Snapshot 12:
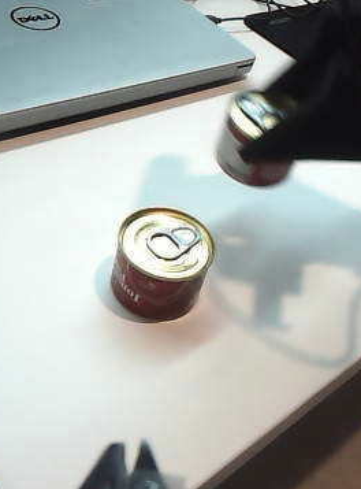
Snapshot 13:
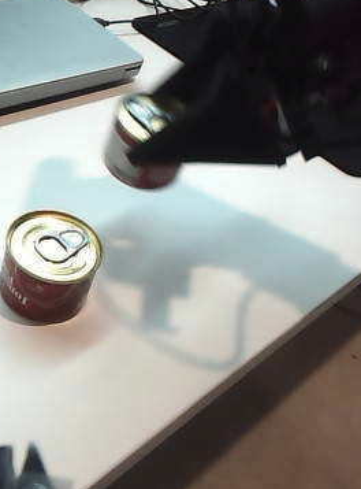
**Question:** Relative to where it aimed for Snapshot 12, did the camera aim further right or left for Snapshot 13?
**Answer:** Right.

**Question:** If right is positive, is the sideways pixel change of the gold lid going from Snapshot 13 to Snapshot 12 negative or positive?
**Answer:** Positive.

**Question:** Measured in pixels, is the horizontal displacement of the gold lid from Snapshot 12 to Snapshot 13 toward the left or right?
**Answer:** Left.

